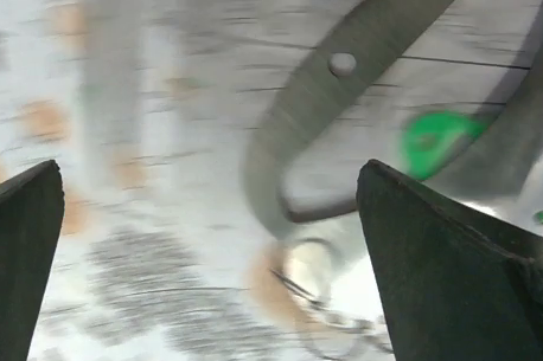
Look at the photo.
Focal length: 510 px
How long is the green tag @ x=435, y=130, as best you can tell?
A: 4.0cm B: 2.2cm

B

How wide is the green tag @ x=435, y=130, so I know how far to open the claw (centimetres)?

1.5cm

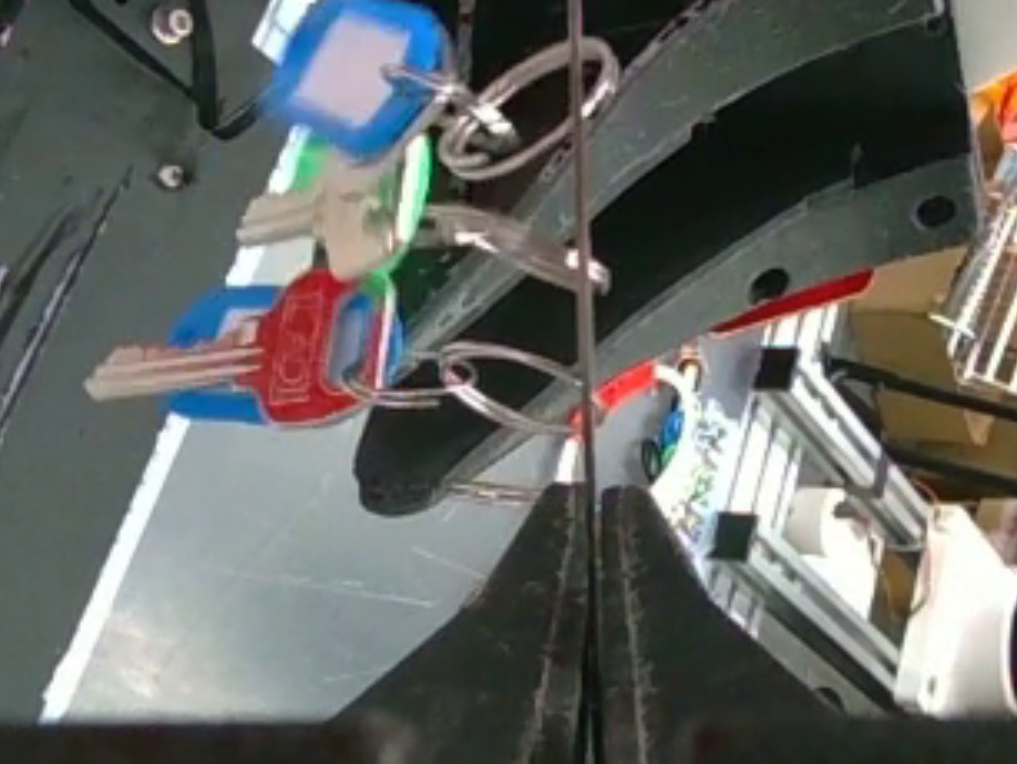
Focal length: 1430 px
How wide is the key @ x=357, y=81, so I know how far to open the claw?
A: 2.7cm B: 5.7cm C: 1.3cm D: 0.6cm

A

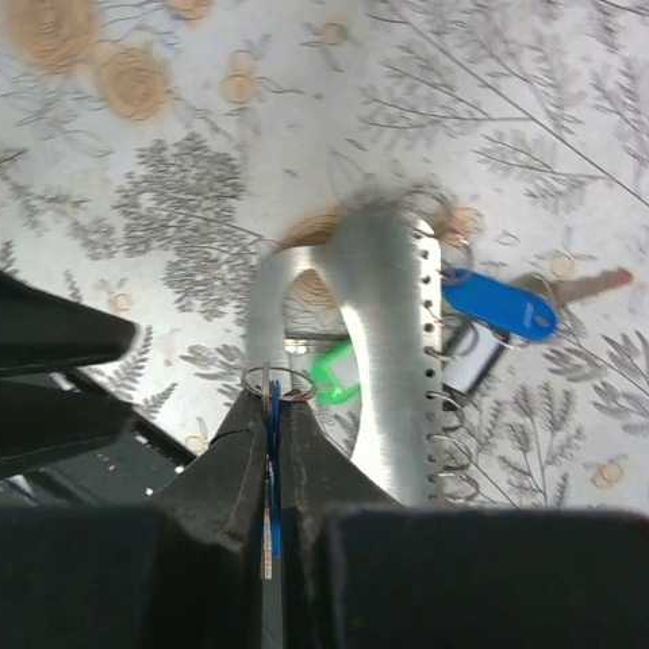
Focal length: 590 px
How wide is the blue tag @ x=500, y=304, so I know how far to open the claw (centimetres)?

1.9cm

